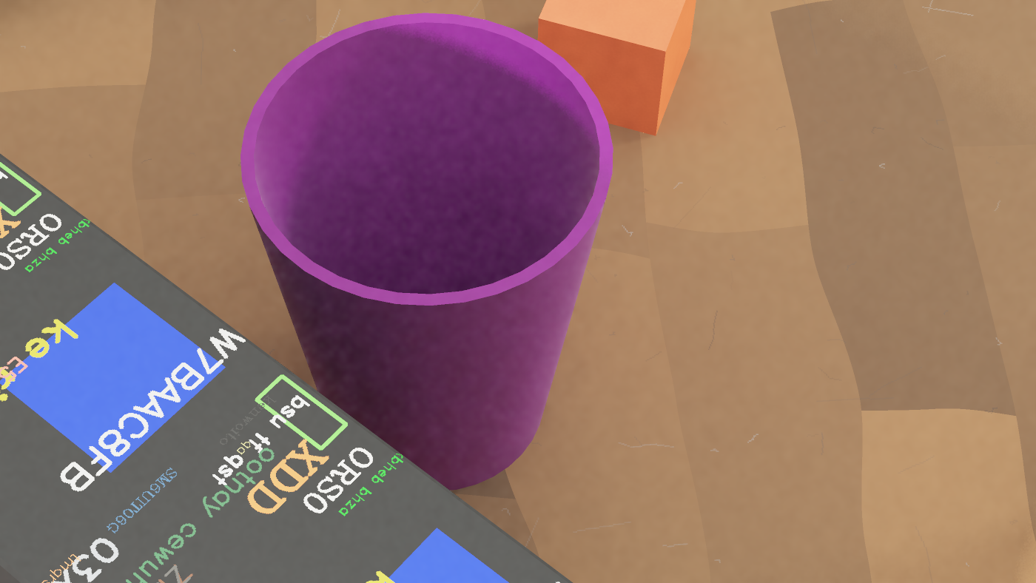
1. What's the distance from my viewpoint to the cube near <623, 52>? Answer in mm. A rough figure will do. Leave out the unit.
563
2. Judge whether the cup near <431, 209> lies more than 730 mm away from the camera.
No.
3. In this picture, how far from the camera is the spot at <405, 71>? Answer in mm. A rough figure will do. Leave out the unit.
481
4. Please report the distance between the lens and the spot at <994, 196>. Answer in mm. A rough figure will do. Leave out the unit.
577
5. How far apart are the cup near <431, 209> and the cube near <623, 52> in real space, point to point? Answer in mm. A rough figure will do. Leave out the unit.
83
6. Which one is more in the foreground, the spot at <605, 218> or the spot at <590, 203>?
spot at <590, 203>
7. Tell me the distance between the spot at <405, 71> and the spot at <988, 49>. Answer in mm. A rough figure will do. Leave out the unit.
216
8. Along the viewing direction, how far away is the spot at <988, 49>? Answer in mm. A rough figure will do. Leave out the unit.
609
